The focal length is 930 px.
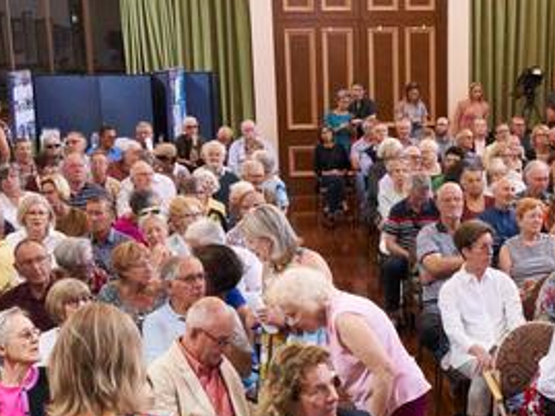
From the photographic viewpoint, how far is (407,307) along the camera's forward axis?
21.3 feet

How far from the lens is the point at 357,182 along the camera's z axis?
9755 millimetres

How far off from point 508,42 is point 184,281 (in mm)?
8918

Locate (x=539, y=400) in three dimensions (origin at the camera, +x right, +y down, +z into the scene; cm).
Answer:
(108, 80, 373)

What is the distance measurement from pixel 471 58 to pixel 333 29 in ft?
5.88

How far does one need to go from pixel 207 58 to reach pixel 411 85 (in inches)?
102

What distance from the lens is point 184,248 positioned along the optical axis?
532 cm

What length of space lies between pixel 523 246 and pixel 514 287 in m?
0.62

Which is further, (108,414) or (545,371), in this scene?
(545,371)

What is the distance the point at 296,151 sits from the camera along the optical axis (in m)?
12.0

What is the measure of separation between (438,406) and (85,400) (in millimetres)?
3423

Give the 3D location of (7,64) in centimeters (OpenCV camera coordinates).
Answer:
(-330, -178, 1233)

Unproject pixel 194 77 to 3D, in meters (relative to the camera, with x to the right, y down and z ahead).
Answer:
(-0.95, -1.55, 11.37)

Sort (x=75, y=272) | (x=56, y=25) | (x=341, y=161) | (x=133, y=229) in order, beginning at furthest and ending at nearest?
1. (x=56, y=25)
2. (x=341, y=161)
3. (x=133, y=229)
4. (x=75, y=272)

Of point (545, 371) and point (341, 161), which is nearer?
point (545, 371)

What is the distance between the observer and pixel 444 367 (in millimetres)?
4740

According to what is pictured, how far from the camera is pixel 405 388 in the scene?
10.0 ft

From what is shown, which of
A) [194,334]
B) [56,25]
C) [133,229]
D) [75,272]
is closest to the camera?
[194,334]

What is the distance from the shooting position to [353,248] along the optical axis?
8920 mm

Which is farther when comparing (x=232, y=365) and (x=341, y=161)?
(x=341, y=161)

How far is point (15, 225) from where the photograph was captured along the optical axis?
6.08 meters

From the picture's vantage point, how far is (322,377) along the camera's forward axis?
2.46 m

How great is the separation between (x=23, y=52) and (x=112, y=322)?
10754 mm
